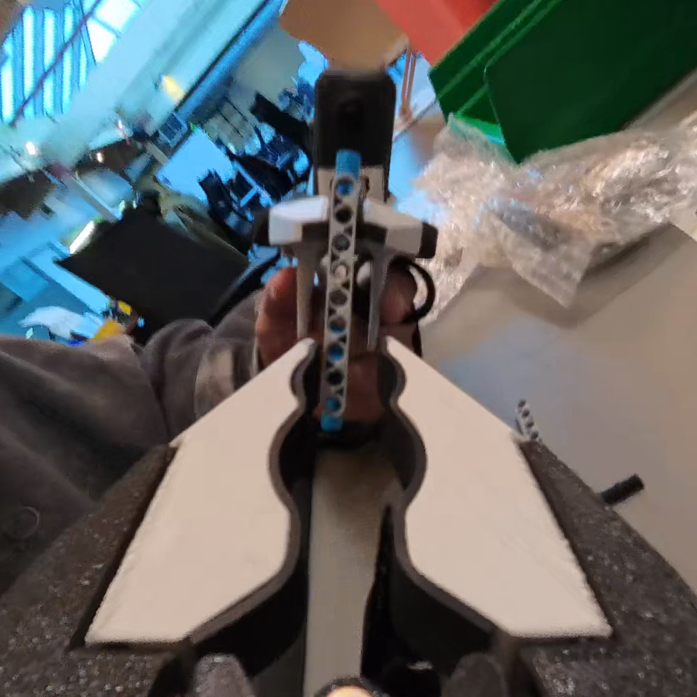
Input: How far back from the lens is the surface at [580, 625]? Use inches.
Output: 2.4 in
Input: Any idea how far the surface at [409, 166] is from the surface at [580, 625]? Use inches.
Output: 31.7 in
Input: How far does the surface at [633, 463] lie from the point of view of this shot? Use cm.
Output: 19.2 cm
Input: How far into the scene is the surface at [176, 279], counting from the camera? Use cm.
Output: 136.0 cm
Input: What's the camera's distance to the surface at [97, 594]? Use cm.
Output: 6.6 cm
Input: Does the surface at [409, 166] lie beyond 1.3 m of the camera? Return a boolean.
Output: false
